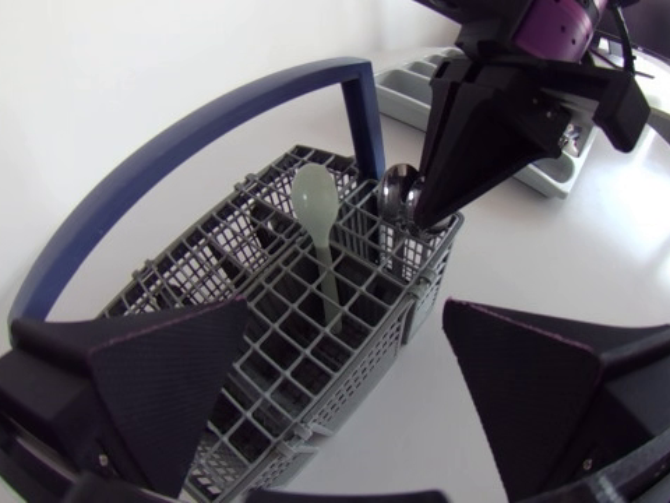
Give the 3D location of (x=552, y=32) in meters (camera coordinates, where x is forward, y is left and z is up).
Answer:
(0.093, -0.100, 0.098)

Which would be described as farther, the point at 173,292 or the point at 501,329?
the point at 173,292

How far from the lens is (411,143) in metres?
0.432

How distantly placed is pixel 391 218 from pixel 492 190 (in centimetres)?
24.9

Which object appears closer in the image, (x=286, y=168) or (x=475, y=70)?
(x=475, y=70)

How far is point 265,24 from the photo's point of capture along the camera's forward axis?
519 mm

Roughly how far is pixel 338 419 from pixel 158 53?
592mm

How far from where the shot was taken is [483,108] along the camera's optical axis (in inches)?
4.32

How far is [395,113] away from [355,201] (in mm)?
326

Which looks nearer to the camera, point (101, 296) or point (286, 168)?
point (286, 168)

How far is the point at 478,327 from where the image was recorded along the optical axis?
8.4cm

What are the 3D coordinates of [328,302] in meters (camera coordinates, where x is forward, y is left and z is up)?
(0.161, 0.003, -0.026)

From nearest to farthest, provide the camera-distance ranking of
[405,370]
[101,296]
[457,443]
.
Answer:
[457,443], [405,370], [101,296]

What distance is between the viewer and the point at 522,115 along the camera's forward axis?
103 millimetres

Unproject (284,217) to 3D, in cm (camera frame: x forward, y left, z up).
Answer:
(20.0, 3.3, 2.2)

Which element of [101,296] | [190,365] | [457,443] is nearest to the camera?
[190,365]

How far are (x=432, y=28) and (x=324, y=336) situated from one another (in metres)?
1.164

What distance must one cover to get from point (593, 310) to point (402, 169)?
0.263m

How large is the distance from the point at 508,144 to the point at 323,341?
0.130m

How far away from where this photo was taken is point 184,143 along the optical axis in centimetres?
9.9

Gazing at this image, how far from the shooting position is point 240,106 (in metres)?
0.108

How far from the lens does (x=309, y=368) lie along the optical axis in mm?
145

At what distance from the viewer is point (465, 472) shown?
0.187 m
